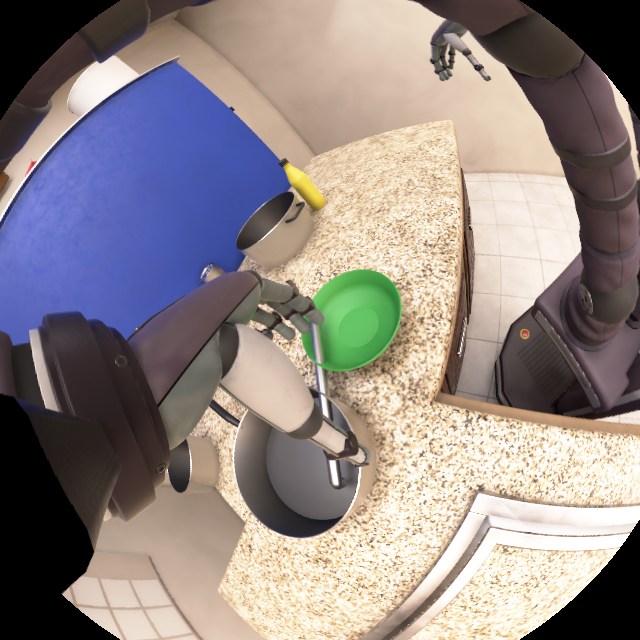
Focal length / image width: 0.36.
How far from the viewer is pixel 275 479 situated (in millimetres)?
375

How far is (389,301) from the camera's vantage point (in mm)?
400

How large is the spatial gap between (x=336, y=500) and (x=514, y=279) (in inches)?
57.28

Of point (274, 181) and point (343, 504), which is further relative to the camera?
point (274, 181)

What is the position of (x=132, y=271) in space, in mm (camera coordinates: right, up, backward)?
(-622, 161, -562)

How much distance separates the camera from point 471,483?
20.8cm

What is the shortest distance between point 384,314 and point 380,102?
2027 millimetres

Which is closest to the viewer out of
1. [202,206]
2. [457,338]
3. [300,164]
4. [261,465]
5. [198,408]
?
[198,408]

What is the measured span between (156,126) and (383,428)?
1.159 meters

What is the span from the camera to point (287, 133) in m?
1.726

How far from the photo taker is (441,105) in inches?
40.51

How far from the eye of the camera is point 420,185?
20.18 inches

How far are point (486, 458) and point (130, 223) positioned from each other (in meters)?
1.051

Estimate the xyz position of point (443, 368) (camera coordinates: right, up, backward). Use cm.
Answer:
(20.8, -8.2, -33.8)

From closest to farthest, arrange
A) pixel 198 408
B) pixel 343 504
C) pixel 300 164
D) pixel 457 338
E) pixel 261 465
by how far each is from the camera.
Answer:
pixel 198 408, pixel 343 504, pixel 261 465, pixel 457 338, pixel 300 164

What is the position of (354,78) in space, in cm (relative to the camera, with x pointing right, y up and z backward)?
(27.9, 195.6, -107.2)

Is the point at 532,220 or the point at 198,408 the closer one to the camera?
the point at 198,408

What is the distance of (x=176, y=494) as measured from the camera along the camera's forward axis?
1180 mm

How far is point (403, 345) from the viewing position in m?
0.369

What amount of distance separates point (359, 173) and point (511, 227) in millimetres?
1277

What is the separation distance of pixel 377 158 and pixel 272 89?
1801 millimetres

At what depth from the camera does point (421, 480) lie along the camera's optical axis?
25.2 cm

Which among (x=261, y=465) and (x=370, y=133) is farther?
(x=370, y=133)
